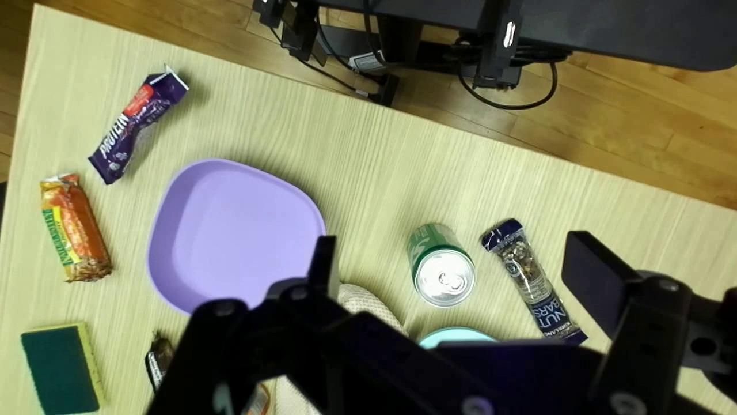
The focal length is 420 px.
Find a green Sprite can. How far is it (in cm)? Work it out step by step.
Position in the image: (444, 272)
Opposite edges: (413, 282), (462, 249)
Size in the image = sqrt((462 - 413)**2 + (282 - 249)**2) = 59 px
Actual size ~ 5.2 cm
Distance from the camera = focal length * actual size / size in the image = 420 * 5.2 / 59 = 37.0 cm
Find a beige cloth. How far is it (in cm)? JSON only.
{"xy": [357, 300], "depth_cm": 43.8}
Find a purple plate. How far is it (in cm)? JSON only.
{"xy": [239, 225], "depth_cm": 47.9}
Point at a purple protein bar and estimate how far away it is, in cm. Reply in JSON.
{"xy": [162, 91], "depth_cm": 43.3}
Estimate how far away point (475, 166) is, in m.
0.457
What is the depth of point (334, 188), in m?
0.468
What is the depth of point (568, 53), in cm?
45.8
